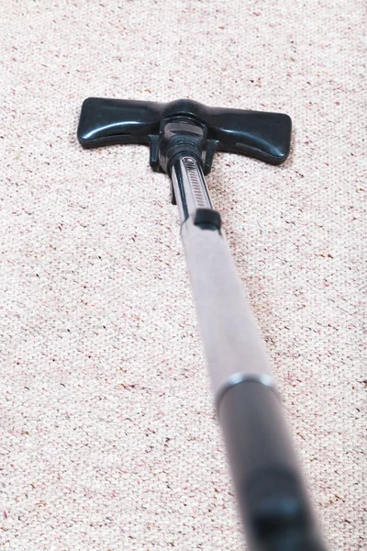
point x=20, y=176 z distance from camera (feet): 4.0
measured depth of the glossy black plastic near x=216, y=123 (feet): 4.0
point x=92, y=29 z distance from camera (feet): 4.5
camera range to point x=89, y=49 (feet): 4.4
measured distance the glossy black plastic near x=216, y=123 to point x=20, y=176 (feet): 0.9
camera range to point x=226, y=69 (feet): 4.4
